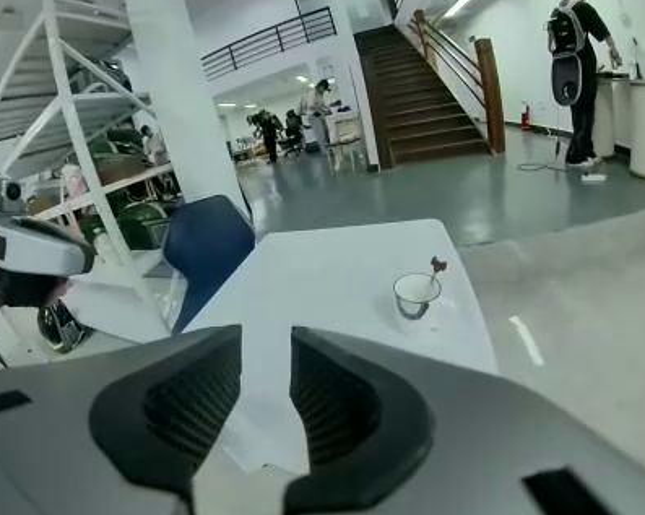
Roughly how far is point <457, 340> from the cup located at <413, 293> in the actual scene? Use cm. Roughly is fine.
Around 12 cm, point to point.
When you look at this photo, can you tell me which of the two, the cup located at <413, 293> or point <338, 156>, is positioned farther away from the camera that took it?
Point <338, 156>, I'd say.
camera to point <294, 299> distance pls
Use cm. Roughly is fine.
It's 61 cm away.
What's the spatial distance between point <294, 299> and point <351, 205>? Use cm. Roughly is fine.
About 179 cm.
From this vantage point, how far off is point <366, 75>? Use cm. Roughly is fine.
Around 227 cm.
